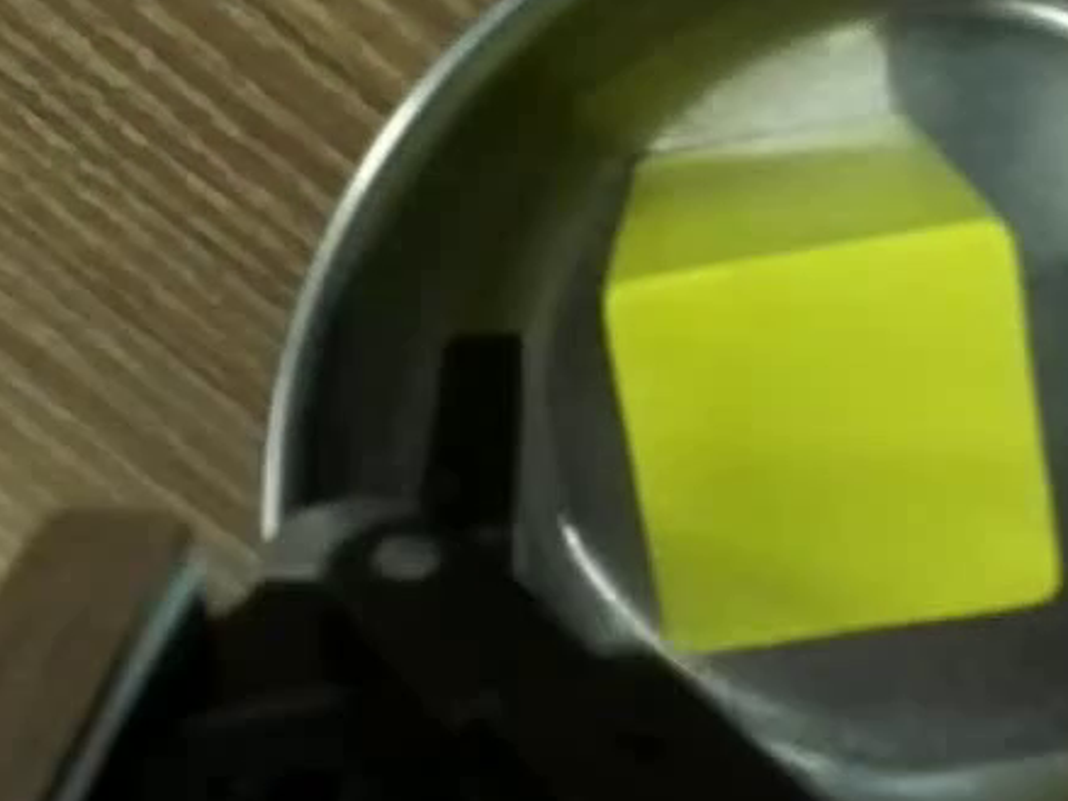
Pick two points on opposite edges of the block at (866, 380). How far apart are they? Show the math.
Physical size ≈ 3.4 cm
Edge pixels: (621, 417), (1030, 357)
Size in the image = √((1030 − 621)² + (417 − 357)²) = 413 px
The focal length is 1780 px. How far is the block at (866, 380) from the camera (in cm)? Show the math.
Distance from the camera = focal length × physical size ÷ size in the image = 1780 × 3.4 ÷ 413 = 14.7 cm
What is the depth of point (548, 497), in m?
0.197
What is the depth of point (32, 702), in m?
0.104
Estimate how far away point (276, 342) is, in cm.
20.5
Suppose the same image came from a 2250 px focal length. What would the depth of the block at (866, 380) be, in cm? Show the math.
Distance from the camera = focal length × physical size ÷ size in the image = 2250 × 3.4 ÷ 413 = 18.5 cm
